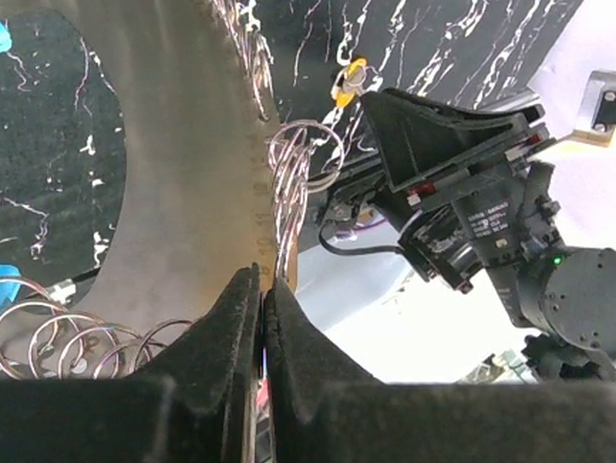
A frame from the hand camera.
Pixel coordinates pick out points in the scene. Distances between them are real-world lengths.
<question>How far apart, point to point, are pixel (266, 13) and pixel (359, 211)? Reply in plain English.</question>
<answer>Between pixel (266, 13) and pixel (359, 211), the distance is 34.5 cm.</answer>
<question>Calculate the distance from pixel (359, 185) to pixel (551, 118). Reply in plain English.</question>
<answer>The distance separating pixel (359, 185) and pixel (551, 118) is roughly 33.4 cm.</answer>
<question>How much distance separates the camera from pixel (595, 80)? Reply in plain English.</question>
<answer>The scene depth at pixel (595, 80) is 35.8 cm.</answer>
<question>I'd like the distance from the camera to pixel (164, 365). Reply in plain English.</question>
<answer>Along the camera's viewing axis, pixel (164, 365) is 8.3 cm out.</answer>
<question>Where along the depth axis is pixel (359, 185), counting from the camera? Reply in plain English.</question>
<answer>Measured from the camera, pixel (359, 185) is 61.9 cm away.</answer>
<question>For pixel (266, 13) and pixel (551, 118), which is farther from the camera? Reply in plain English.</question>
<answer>When pixel (266, 13) and pixel (551, 118) are compared by camera distance, the farther is pixel (551, 118).</answer>
